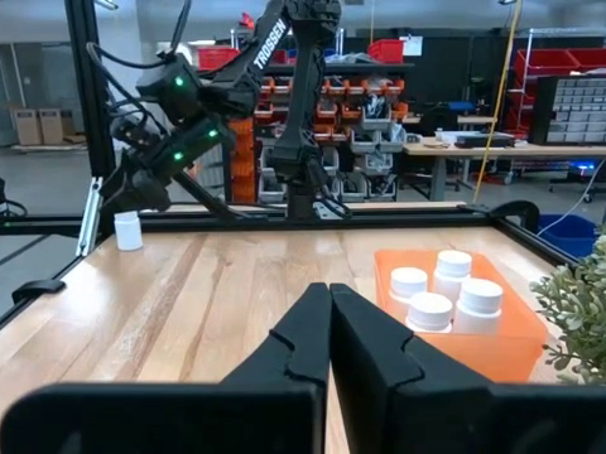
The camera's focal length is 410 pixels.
**Question:** Guess how far the point at x=232, y=178 is from the lens.
**Answer:** 8.6 feet.

**Question:** Which one is less deep in the scene, the point at x=24, y=23 or the point at x=298, y=203?
**Answer:** The point at x=298, y=203.

**Question:** Distance of the point at x=320, y=208 from the lens?
**Answer:** 2.6 feet.

**Question:** The point at x=144, y=30 closer than the point at x=405, y=77?
**Answer:** No.

**Question:** What's the camera's distance to the point at x=564, y=125?
**Answer:** 7.4 feet.

**Question:** I'd like to know the distance between the point at x=405, y=77 and the point at x=232, y=178.
**Answer:** 4.0 feet.

